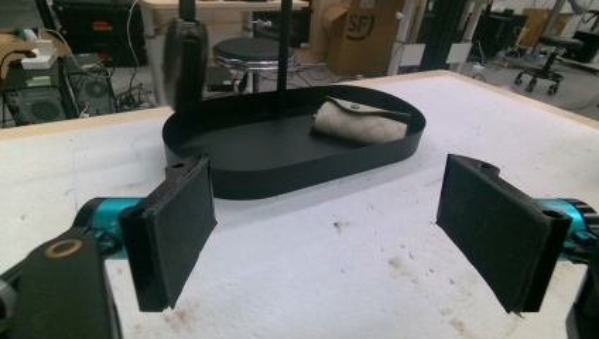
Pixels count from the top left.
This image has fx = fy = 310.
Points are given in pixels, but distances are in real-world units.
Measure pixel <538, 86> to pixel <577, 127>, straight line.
It's about 325.7 cm.

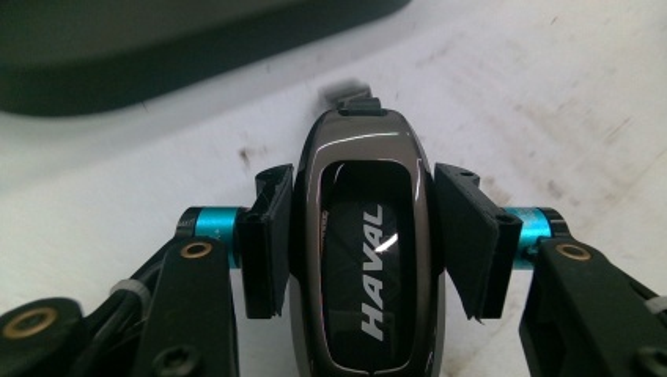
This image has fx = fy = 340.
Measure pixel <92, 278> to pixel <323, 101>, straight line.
It's about 12.7 cm.

